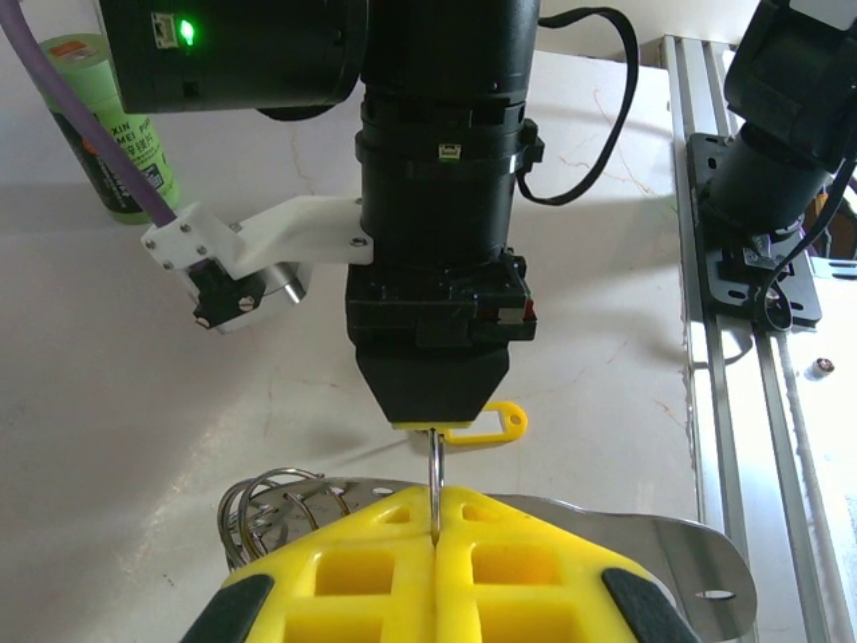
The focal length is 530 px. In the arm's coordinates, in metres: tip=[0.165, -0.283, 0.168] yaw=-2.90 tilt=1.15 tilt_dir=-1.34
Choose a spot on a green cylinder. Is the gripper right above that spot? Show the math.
Green cylinder: at (78, 56)
Going straight down, the gripper lands: below the image
Error right in the image ≈ -0.199 m
Error up in the image ≈ 0.267 m
Image right, in the arm's axes = (cos(yaw), sin(yaw)) = (cos(-2.90), sin(-2.90)) = (-0.971, -0.239)
Image up, in the arm's axes = (-sin(yaw), cos(yaw)) = (0.239, -0.971)
Move = error right * image right + error up * image up = -0.199 * (-0.971, -0.239) + 0.267 * (0.239, -0.971) = (0.257, -0.212) m
Goal = tip + move = (0.165, -0.283) + (0.257, -0.212) = (0.422, -0.495) m
Distance to move = sqrt(0.257^2 + (-0.212)^2) = 0.333 m
Lined up (within 0.02 m)? 0.333 >= 0.02, so no
